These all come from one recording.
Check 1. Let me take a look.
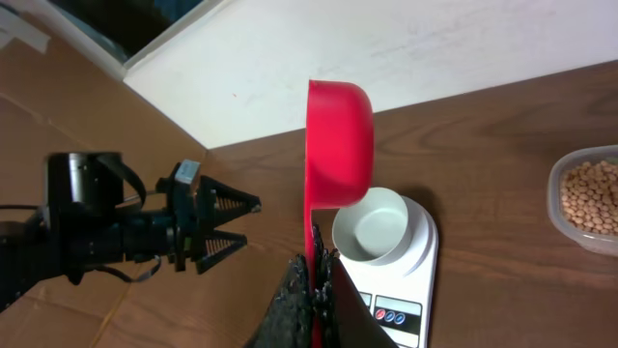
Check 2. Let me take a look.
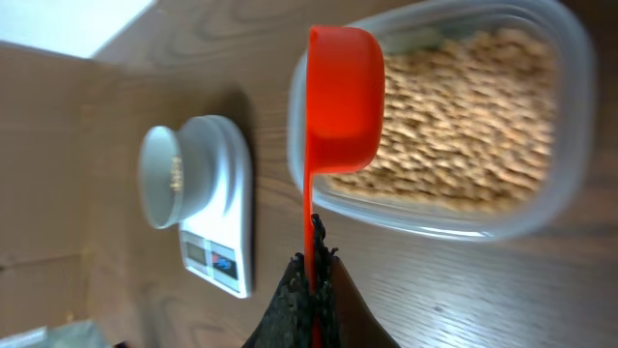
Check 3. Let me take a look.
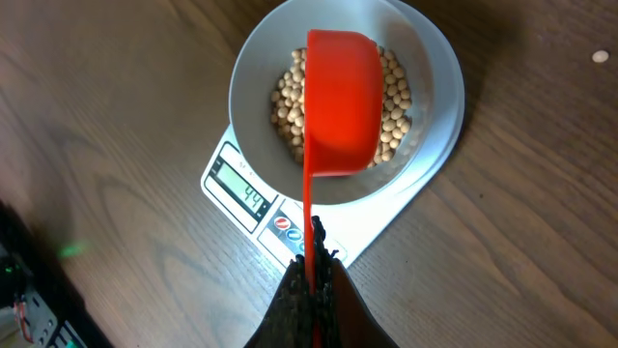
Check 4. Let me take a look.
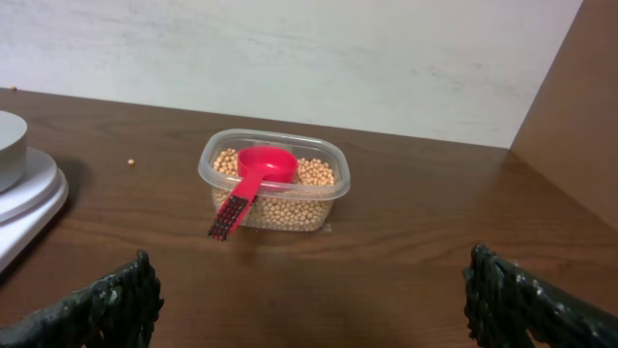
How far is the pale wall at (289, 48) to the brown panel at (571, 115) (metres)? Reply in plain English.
About 0.543 m.
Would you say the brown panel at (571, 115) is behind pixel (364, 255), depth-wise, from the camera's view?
Yes.
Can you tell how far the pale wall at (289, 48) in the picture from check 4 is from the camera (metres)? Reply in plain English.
The camera is 0.555 m from the pale wall at (289, 48) in the picture from check 4.
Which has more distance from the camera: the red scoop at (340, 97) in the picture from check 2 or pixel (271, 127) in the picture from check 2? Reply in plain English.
Looks like pixel (271, 127) in the picture from check 2.
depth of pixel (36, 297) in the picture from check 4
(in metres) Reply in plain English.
About 0.243 m.
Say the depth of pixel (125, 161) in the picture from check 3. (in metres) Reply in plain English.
It's about 0.355 m away.
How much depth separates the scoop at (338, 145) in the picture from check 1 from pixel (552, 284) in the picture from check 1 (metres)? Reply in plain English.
Depth difference is 0.256 m.
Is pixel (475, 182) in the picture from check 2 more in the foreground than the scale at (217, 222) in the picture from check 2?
Yes.
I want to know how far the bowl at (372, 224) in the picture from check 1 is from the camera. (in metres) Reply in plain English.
Looks like 0.500 m.
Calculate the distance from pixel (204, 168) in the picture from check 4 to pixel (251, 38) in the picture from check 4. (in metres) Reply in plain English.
approx 0.328 m
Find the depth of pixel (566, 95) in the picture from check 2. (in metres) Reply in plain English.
That's 0.129 m.
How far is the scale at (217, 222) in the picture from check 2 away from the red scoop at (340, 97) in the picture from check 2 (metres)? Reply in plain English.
About 0.312 m, straight-line.
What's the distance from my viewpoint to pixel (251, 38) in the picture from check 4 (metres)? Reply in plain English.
0.539 m or so.
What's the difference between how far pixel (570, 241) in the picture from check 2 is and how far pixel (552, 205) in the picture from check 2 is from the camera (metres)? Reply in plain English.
0.049 m.
